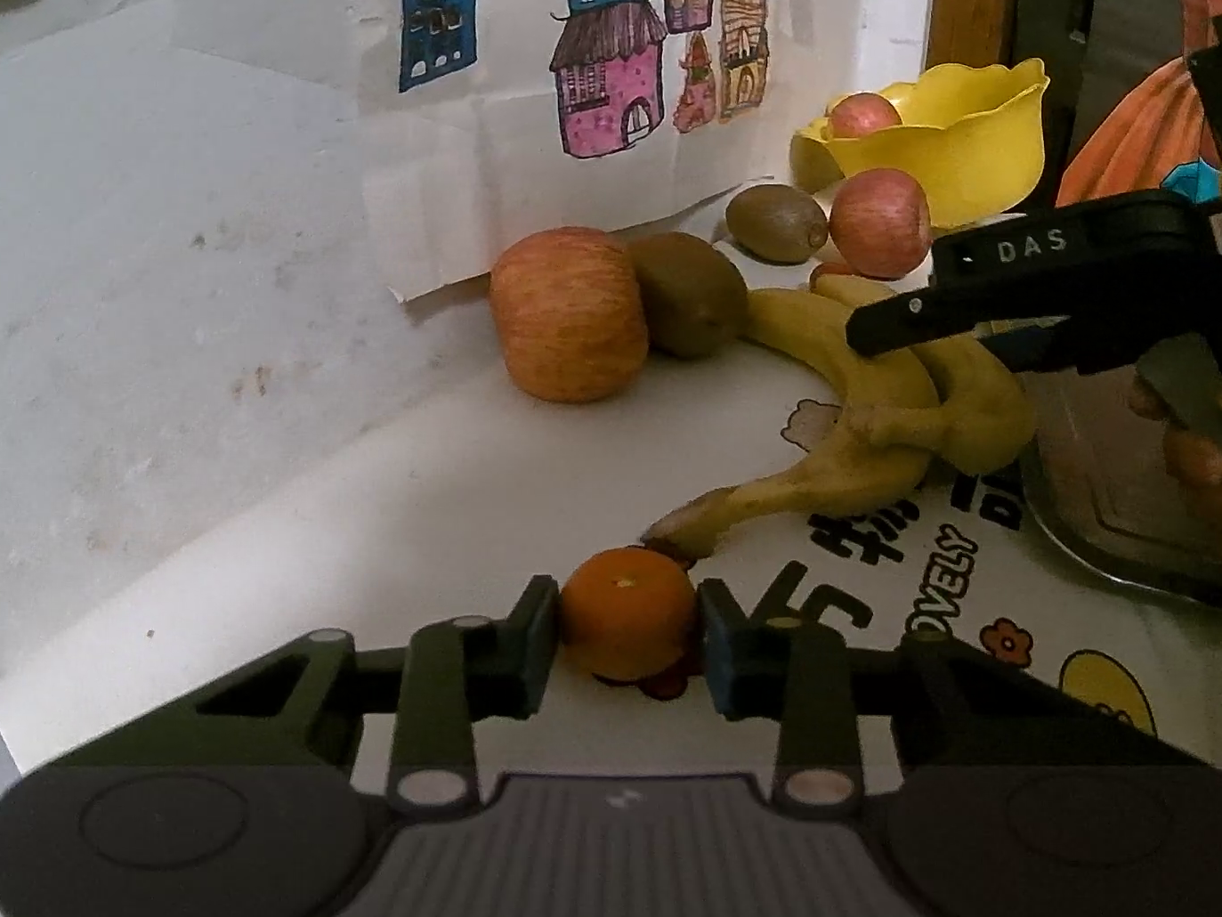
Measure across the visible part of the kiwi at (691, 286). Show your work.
Real size ≈ 5.5 cm
Endpoints: (679, 232), (707, 355)
Size in the image = sqrt((707 - 679)^2 + (355 - 232)^2) = 126 px
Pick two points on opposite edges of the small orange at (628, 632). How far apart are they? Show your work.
Real size ≈ 3.0 cm
Endpoints: (628, 547), (628, 681)
Size in the image = 681 - 547 = 134 px
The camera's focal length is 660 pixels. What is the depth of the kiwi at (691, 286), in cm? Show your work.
Distance = focal length * real size / size in the image = 660 * 5.5 / 126 = 28.8 cm
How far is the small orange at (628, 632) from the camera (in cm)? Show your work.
Distance = focal length * real size / size in the image = 660 * 3.0 / 134 = 14.8 cm
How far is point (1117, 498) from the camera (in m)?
0.220
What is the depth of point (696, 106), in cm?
32.9
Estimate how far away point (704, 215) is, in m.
0.390
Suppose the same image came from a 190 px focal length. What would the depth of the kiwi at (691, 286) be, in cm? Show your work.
Distance = focal length * real size / size in the image = 190 * 5.5 / 126 = 8.3 cm
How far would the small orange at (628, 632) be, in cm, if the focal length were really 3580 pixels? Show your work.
Distance = focal length * real size / size in the image = 3580 * 3.0 / 134 = 80.1 cm
